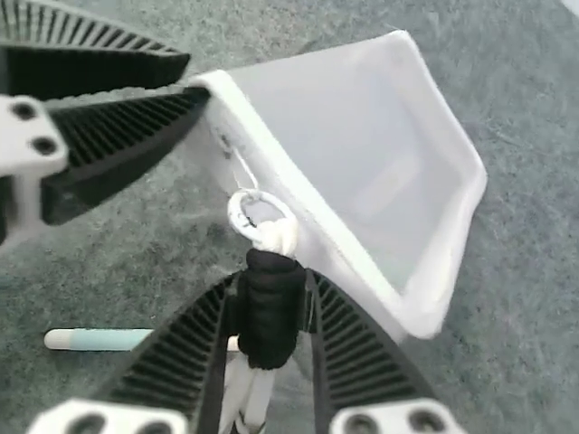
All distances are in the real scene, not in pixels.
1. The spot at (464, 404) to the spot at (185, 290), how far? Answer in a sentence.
Measured point to point, the spot at (464, 404) and the spot at (185, 290) are 192 millimetres apart.
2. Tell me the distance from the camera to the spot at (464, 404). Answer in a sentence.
In this image, the depth of the spot at (464, 404) is roughly 261 millimetres.
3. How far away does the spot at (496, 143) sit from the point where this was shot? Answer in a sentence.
The picture puts the spot at (496, 143) at a depth of 318 millimetres.
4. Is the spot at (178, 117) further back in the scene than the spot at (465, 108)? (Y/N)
N
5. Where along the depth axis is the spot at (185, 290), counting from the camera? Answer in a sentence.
Looking through the camera, the spot at (185, 290) is about 259 millimetres away.
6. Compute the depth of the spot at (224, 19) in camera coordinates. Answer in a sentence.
Looking through the camera, the spot at (224, 19) is about 323 millimetres away.
